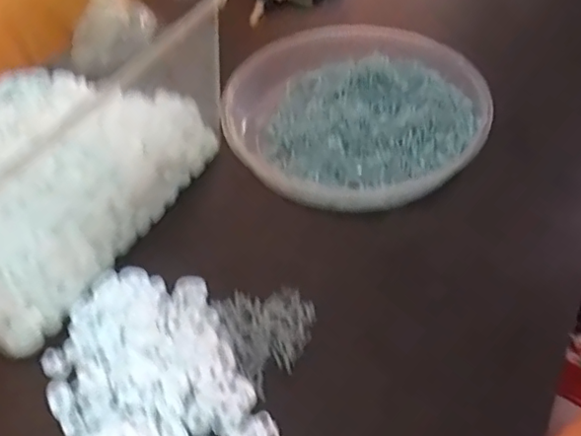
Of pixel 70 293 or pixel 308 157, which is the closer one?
pixel 70 293

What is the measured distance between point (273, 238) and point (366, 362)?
0.12m

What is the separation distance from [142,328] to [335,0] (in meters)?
0.52

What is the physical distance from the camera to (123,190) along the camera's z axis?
0.43 metres

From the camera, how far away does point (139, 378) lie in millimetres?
360

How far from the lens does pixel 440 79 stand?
54.7 cm

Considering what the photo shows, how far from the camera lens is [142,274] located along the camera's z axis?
1.396ft

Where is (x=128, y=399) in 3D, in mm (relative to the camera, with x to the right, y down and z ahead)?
(-102, 114, 354)

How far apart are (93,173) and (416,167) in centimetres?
26.3

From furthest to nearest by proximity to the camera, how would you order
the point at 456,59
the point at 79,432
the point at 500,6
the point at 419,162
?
the point at 500,6 > the point at 456,59 > the point at 419,162 > the point at 79,432

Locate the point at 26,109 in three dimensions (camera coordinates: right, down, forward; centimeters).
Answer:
(-25.0, -10.2, 54.3)

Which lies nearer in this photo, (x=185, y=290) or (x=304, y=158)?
(x=185, y=290)

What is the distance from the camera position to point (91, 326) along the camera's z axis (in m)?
0.40

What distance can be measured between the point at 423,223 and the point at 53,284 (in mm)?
302

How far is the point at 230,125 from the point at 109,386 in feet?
0.76

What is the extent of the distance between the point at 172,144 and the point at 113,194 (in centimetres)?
6.8

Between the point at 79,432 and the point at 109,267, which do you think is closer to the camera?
the point at 79,432

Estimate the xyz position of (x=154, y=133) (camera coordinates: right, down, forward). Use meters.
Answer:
(-0.113, -0.070, 0.475)

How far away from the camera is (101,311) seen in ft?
1.32

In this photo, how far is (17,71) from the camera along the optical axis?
59.4cm

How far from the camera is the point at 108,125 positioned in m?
0.49

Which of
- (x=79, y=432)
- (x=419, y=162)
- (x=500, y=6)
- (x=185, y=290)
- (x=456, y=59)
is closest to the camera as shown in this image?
(x=79, y=432)

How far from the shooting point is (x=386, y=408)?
1.331ft
